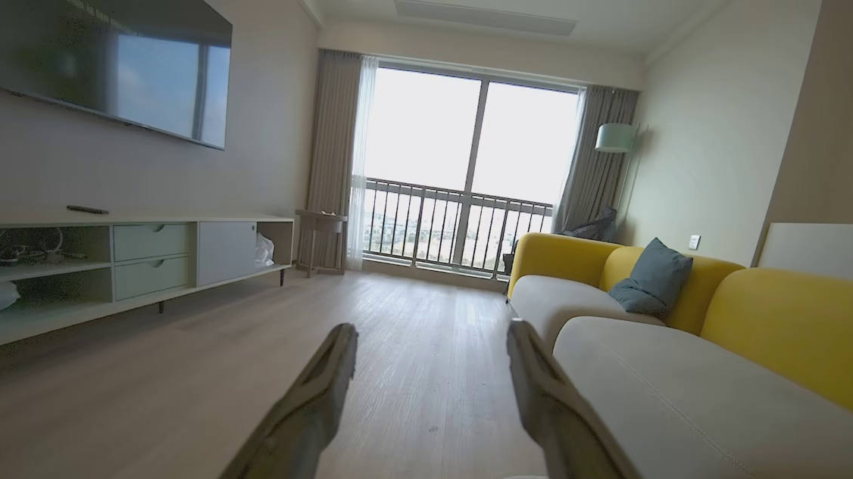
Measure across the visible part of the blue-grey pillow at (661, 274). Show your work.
Physical size ≈ 34.3 cm
Opposite edges: (630, 311), (680, 253)
Apparent size = sqrt((680 - 630)^2 + (311 - 253)^2) = 77 px
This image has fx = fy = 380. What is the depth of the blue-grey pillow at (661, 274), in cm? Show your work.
Depth = focal length * physical size / apparent size = 380 * 34.3 / 77 = 169.3 cm
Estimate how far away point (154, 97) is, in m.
1.709
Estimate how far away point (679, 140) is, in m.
2.576
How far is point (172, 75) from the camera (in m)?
1.778
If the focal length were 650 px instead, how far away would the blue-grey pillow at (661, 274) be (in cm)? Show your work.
Depth = focal length * physical size / apparent size = 650 * 34.3 / 77 = 289.5 cm
